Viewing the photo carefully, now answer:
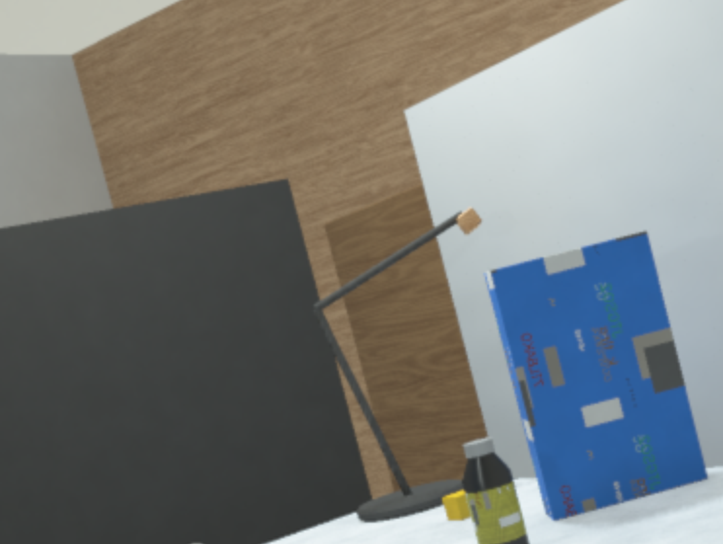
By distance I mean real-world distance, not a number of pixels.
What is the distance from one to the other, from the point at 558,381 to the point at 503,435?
2.032 feet

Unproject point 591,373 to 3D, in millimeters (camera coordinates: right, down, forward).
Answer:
(250, 109, 1428)

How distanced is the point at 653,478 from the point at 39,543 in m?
0.932

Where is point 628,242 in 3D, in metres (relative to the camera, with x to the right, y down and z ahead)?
(0.291, -0.033, 1.436)

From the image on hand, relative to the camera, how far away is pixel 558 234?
72.19 inches

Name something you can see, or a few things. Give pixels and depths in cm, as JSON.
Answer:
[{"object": "bottle", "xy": [494, 502], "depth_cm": 129.9}, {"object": "box", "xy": [597, 375], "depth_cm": 142.8}]

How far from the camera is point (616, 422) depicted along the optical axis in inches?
56.15

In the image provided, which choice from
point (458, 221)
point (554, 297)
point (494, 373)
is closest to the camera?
point (554, 297)

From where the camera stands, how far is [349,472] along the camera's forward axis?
2177mm

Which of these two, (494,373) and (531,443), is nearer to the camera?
(531,443)

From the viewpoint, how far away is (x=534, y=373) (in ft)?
4.682

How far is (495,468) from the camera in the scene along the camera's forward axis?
130.7 cm

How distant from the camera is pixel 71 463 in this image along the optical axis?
6.413 ft

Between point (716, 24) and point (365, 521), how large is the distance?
0.786m

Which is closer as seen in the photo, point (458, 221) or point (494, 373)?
point (458, 221)

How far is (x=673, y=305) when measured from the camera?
166.9 cm

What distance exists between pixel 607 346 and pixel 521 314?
0.330 ft

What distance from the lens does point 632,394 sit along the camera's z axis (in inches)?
56.21
